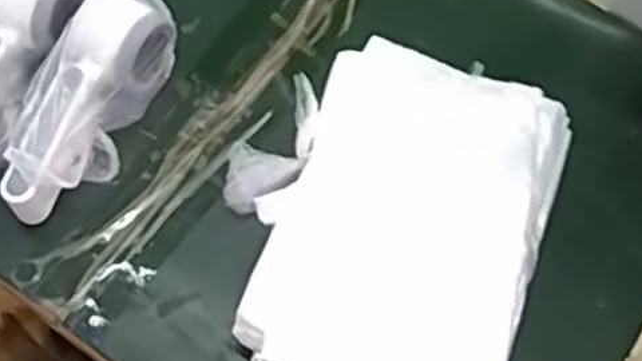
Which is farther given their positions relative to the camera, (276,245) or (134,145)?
(134,145)

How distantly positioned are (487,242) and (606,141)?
0.459ft

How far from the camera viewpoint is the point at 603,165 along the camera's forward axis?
58.4cm

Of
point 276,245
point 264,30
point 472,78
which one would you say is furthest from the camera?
point 264,30

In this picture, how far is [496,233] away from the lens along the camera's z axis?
51.0cm

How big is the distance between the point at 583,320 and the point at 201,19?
33.5 cm

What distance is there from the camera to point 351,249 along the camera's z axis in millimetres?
505

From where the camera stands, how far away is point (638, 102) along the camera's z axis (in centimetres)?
59.5

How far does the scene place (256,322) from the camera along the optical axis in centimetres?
47.4

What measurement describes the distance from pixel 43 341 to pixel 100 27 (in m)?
0.273

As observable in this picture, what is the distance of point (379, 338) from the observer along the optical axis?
0.485 metres

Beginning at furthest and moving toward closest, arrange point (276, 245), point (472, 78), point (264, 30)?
point (264, 30)
point (472, 78)
point (276, 245)

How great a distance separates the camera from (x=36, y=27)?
1.826 ft

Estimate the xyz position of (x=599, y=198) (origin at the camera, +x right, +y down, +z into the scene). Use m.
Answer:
(0.184, 0.012, 0.577)

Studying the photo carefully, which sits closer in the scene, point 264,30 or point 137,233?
point 137,233

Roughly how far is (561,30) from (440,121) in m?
0.133

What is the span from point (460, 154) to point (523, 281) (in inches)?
3.35

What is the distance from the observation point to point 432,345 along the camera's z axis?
484 millimetres

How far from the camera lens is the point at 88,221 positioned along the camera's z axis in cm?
54.0

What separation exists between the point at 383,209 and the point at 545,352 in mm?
134

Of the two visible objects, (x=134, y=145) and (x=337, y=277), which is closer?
(x=337, y=277)

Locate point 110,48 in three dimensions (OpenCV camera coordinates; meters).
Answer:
(-0.137, -0.086, 0.535)

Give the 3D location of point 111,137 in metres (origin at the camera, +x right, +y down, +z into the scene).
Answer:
(-0.140, -0.029, 0.553)
